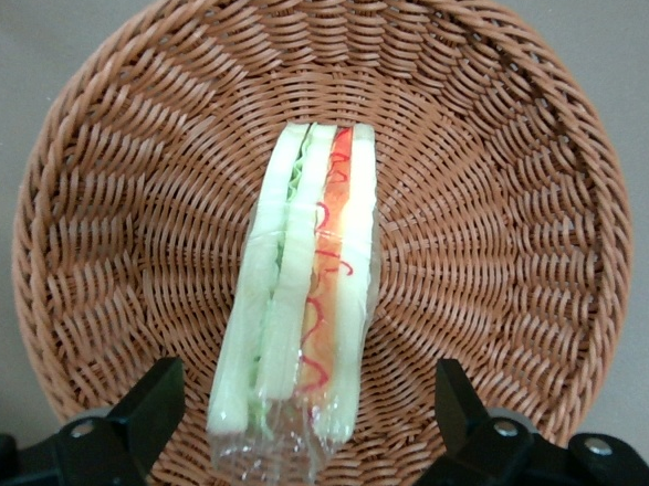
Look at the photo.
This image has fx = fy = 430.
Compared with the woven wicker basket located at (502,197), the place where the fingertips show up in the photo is lower.
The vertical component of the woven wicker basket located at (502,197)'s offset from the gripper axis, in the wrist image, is 6 centimeters up.
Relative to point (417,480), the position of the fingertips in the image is higher.
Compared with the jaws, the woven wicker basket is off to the right.
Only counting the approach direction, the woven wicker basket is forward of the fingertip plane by 9 centimeters.
